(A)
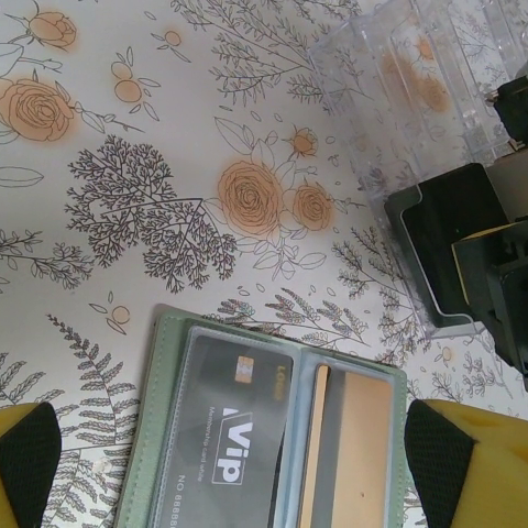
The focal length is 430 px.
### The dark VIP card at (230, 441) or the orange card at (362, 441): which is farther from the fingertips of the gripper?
the orange card

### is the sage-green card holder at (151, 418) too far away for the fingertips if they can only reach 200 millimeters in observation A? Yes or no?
no

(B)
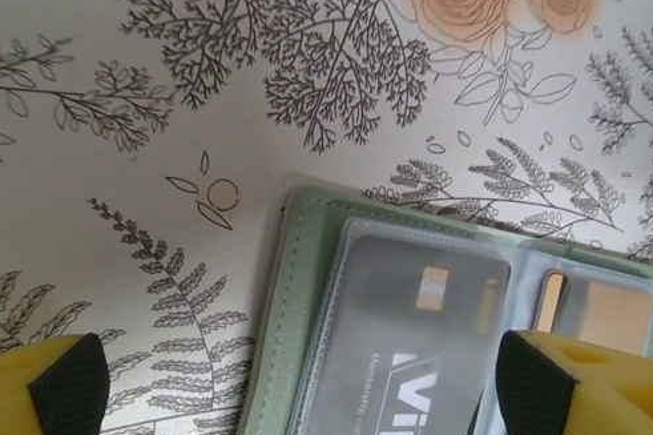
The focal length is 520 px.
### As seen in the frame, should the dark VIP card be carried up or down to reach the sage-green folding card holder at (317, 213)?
up

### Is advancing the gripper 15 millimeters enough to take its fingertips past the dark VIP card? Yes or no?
no

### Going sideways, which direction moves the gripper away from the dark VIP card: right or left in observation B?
left

